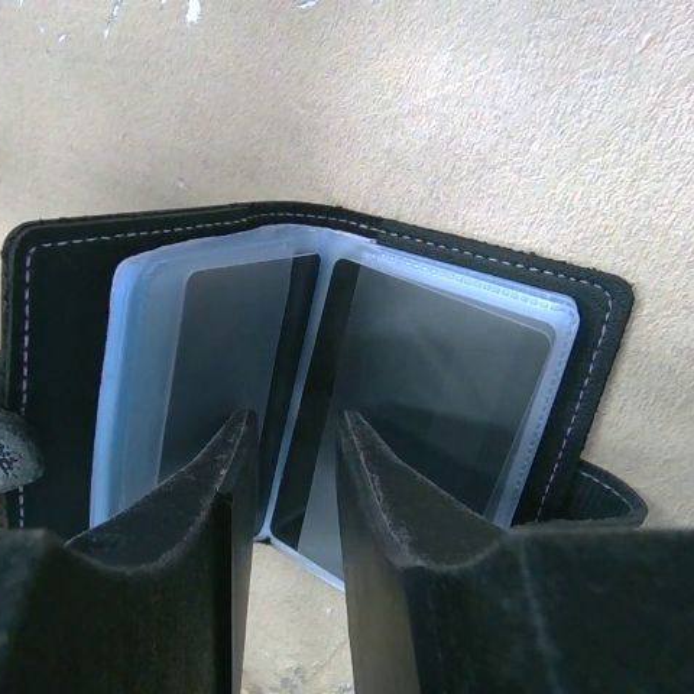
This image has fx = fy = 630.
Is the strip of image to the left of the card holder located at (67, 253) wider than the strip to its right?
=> No
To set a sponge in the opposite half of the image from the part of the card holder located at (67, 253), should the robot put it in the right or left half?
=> Right
